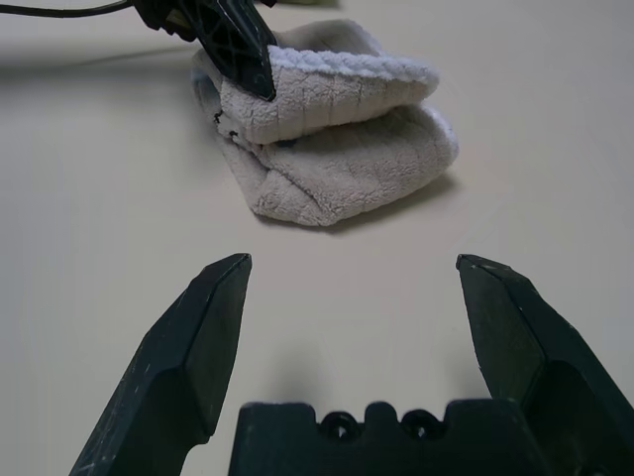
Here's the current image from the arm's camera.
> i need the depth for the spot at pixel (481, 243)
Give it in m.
0.216 meters
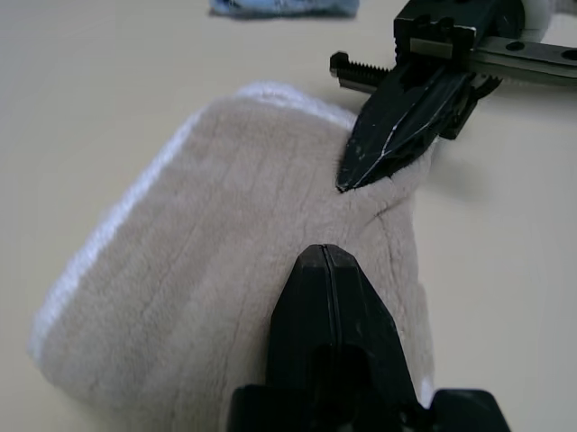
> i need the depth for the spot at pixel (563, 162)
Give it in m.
0.212 meters
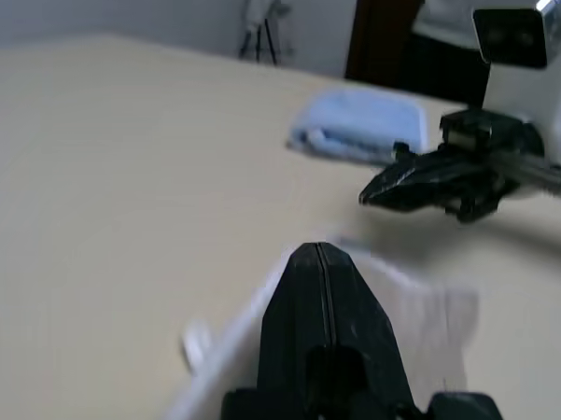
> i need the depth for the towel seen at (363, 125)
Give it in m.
0.390 meters
